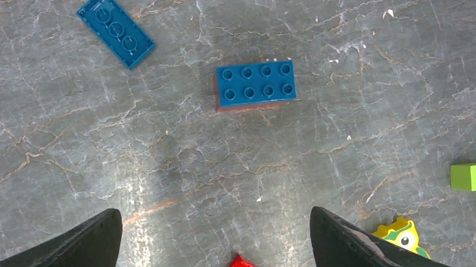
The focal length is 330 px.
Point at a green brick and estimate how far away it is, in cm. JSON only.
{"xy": [471, 175], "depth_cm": 30.7}
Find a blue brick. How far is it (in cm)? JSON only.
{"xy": [105, 17], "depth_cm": 27.9}
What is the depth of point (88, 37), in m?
0.288
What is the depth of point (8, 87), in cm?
28.4
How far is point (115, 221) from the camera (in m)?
0.140
